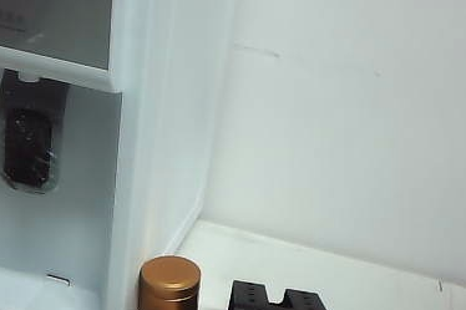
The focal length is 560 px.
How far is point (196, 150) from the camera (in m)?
0.524
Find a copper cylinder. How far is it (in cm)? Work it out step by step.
Location: (168, 277)
Edges: (138, 304), (196, 307)
Size in the image = √((196 - 138)² + (307 - 304)²) = 58 px
Actual size ≈ 4.4 cm
Distance from the camera = focal length · actual size / size in the image = 560 · 4.4 / 58 = 42.5 cm
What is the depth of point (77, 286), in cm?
46.5
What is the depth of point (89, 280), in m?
0.460
